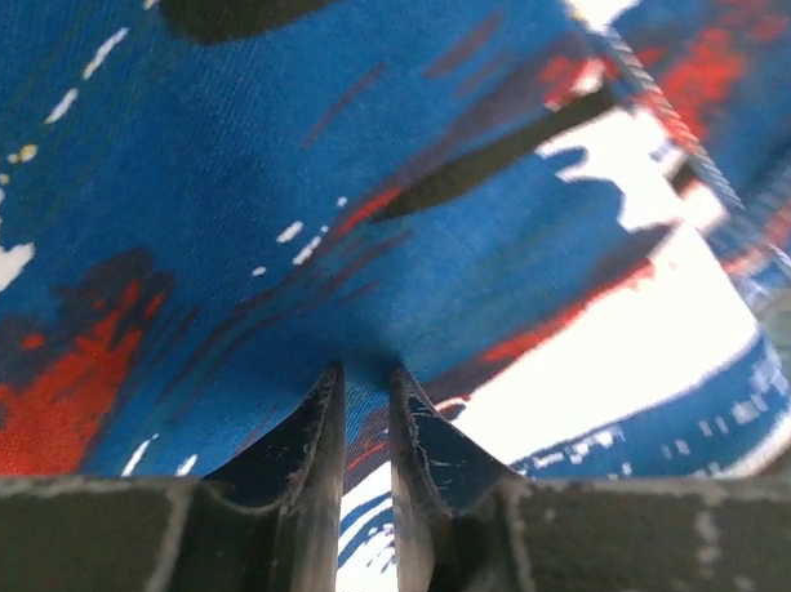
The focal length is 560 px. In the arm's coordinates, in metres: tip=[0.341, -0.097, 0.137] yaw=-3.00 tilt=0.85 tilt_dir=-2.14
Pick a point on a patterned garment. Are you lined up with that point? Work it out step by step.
Patterned garment: pixel (209, 192)
Where the gripper would land if lowered vertically: (366, 377)
Offset right in the image ≈ -0.043 m
Offset up in the image ≈ 0.052 m
Image right, in the arm's axes = (cos(yaw), sin(yaw)) = (cos(-3.00), sin(-3.00)) = (-0.990, -0.141)
Image up, in the arm's axes = (-sin(yaw), cos(yaw)) = (0.141, -0.990)
Move = offset right × image right + offset up × image up = -0.043 × (-0.990, -0.141) + 0.052 × (0.141, -0.990) = (0.050, -0.045) m
Goal = tip + move = (0.341, -0.097) + (0.050, -0.045) = (0.391, -0.142) m
Length of the move = √(0.050² + (-0.045)²) = 0.067 m
Lined up (within 0.02 m)? 0.067 ≥ 0.02, so no
